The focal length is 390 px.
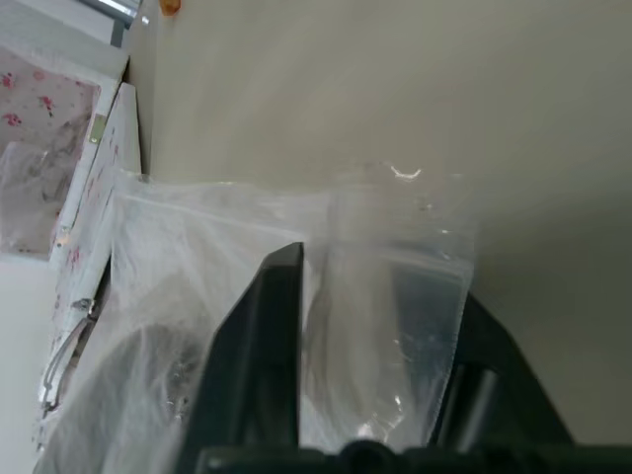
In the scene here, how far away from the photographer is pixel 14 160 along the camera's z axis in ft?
1.57

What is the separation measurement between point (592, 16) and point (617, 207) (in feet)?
0.12

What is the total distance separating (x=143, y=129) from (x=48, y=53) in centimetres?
18.7

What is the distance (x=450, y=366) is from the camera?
0.07 metres

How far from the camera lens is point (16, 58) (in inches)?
16.06

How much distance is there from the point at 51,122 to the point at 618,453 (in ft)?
1.86

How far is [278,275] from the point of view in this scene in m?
0.08

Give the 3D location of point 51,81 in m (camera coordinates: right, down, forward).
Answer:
(-0.300, -0.176, 0.433)

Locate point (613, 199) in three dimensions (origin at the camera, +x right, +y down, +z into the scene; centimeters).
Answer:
(5.1, -0.6, 6.4)

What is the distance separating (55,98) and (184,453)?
519 mm

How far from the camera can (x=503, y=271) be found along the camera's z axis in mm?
75

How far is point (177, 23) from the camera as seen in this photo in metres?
0.30

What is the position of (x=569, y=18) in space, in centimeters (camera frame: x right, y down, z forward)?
(4.9, -4.2, 7.3)

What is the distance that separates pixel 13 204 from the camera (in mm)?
474

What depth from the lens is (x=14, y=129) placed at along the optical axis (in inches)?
18.70

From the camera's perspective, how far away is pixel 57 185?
1.555 ft
